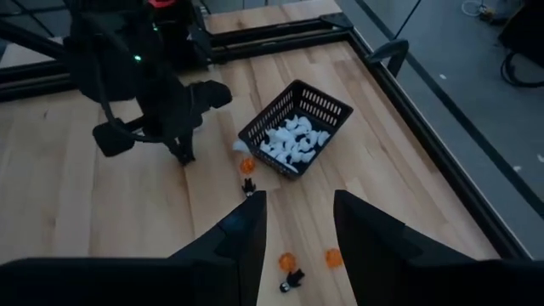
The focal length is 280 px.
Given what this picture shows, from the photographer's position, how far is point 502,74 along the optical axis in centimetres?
184.7

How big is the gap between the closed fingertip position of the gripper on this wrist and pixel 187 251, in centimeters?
5.6

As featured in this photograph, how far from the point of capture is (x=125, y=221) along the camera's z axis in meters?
0.382

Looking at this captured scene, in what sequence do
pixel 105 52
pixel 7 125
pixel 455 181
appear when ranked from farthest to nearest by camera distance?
pixel 7 125 > pixel 455 181 > pixel 105 52

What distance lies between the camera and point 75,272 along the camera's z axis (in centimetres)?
3.6

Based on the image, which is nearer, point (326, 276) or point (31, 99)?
point (326, 276)

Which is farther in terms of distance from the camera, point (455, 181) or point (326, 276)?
point (455, 181)

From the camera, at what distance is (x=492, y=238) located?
1.223ft

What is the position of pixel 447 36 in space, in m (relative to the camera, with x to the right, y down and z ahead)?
(1.315, -0.896, 2.090)

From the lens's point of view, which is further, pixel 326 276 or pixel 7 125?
pixel 7 125

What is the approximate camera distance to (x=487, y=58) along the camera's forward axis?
194.0 centimetres

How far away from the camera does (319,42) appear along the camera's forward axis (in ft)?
2.005

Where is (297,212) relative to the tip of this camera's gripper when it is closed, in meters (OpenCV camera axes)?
(0.022, 0.065, 0.286)

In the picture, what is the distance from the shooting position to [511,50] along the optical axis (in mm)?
1935

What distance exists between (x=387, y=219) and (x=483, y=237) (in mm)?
407

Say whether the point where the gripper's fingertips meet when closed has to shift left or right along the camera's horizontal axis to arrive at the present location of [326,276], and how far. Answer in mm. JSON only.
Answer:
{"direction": "right", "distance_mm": 55}

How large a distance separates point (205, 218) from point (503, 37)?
2504mm

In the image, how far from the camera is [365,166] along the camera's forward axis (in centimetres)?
44.1

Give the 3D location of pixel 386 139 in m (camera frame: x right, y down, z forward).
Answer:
(0.190, -0.024, 0.472)

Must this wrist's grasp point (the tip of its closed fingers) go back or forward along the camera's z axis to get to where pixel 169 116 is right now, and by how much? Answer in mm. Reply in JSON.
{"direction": "forward", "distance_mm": 223}

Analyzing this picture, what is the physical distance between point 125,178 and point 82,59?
0.218 meters

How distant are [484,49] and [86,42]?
252.4 centimetres

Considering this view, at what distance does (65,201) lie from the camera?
15.58 inches

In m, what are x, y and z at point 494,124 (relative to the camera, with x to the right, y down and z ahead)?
(1.279, -0.170, 1.599)

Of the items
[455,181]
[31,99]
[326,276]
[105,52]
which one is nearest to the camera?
[105,52]

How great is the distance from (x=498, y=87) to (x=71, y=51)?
2258mm

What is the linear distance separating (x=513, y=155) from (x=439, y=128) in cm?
38.9
